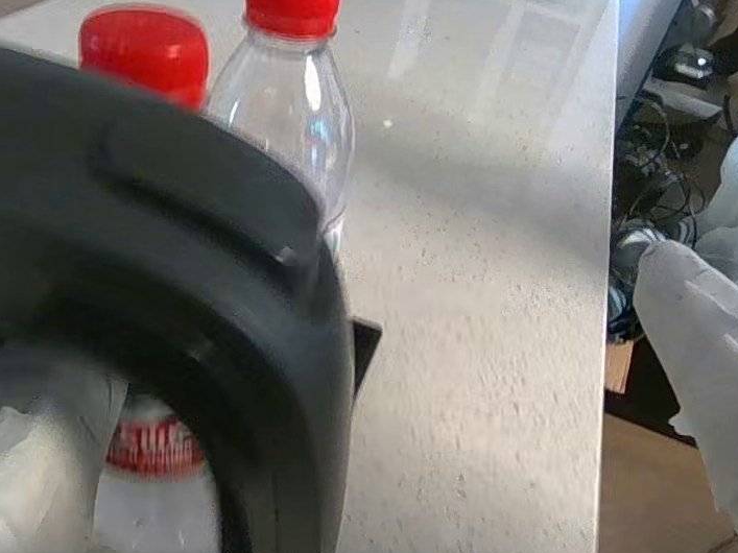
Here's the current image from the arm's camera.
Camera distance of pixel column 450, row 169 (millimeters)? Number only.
591
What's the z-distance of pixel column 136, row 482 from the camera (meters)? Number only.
0.232
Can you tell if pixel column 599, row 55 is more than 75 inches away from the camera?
nope
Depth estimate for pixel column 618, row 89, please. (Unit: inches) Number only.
53.9
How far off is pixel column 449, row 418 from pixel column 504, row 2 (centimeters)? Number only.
78.1
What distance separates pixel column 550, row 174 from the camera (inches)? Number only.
24.3
